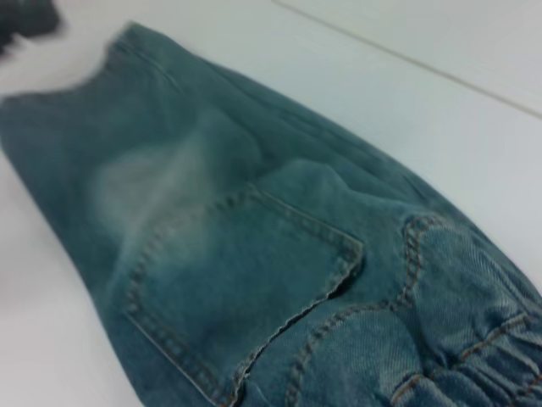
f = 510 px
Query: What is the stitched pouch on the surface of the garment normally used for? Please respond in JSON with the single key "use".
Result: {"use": "holding small personal items"}
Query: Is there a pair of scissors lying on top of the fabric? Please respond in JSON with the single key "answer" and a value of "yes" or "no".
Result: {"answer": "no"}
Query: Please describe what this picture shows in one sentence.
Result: The picture shows a blue denim garment with a stitched pocket and a gathered elastic section, lying on a white surface.
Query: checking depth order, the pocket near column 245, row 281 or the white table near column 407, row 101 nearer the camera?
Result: the pocket
